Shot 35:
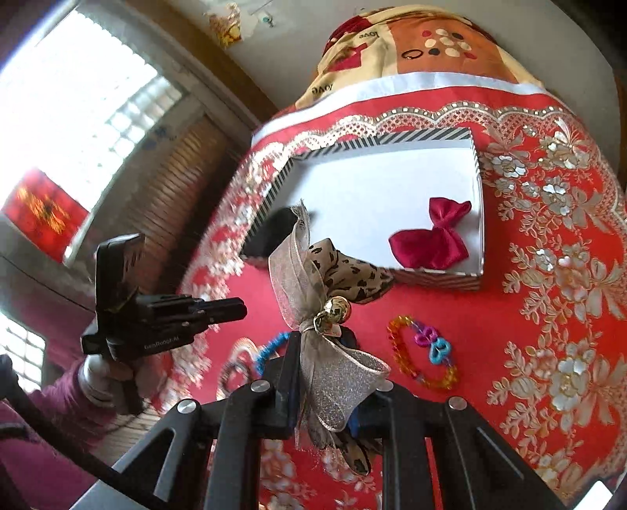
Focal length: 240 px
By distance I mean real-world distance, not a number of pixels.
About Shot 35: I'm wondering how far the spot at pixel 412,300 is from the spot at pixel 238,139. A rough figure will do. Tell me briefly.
My estimate is 0.81m.
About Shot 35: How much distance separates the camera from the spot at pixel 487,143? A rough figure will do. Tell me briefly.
0.24m from the camera.
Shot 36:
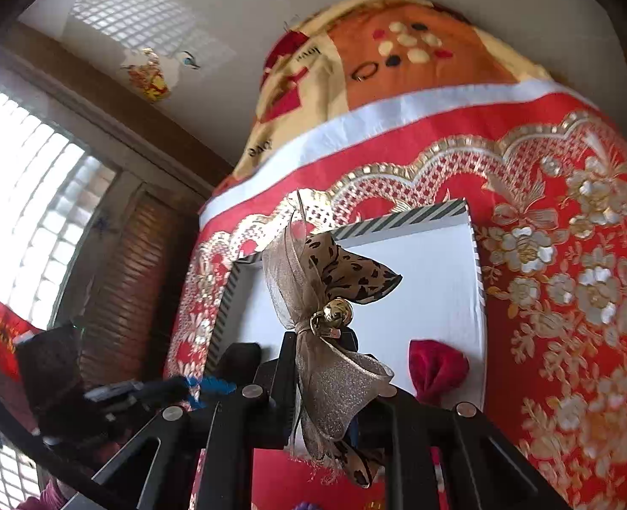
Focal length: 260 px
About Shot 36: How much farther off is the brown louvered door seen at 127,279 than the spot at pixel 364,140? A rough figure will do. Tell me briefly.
Roughly 0.26m.
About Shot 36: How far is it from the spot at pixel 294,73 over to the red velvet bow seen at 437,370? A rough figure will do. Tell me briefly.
Just about 0.56m.
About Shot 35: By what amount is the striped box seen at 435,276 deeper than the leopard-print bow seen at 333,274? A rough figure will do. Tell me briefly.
About 0.07m further away.
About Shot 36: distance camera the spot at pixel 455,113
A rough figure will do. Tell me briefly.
Close to 0.23m.
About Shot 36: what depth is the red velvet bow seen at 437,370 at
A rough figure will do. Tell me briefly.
I'd estimate 0.17m.
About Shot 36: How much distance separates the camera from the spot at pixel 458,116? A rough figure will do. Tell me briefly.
Depth: 0.23m.
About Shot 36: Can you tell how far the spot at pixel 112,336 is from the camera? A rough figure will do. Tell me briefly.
Roughly 0.50m from the viewpoint.
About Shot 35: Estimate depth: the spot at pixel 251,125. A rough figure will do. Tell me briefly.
Close to 0.75m.
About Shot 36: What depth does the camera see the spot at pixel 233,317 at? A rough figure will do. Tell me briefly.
The camera is 0.37m from the spot at pixel 233,317.
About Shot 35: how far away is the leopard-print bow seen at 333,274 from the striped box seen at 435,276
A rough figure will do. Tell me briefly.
0.12m
